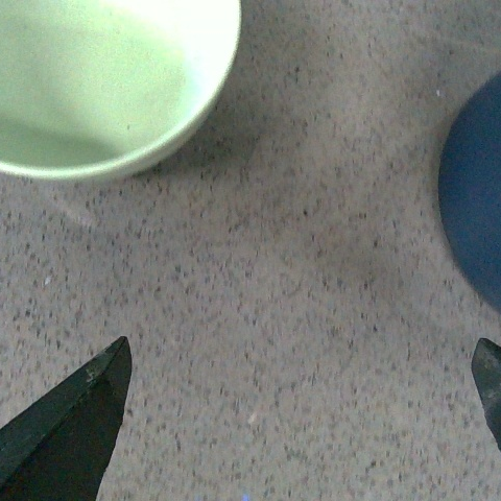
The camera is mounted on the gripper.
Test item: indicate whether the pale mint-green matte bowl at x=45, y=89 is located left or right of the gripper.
Left
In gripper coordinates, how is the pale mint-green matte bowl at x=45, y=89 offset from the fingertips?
117 mm left, 38 mm up, 148 mm forward
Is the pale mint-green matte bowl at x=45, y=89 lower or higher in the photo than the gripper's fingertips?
Higher
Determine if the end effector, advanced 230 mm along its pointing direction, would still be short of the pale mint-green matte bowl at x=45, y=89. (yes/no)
No
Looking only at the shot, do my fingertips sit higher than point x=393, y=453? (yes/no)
Yes
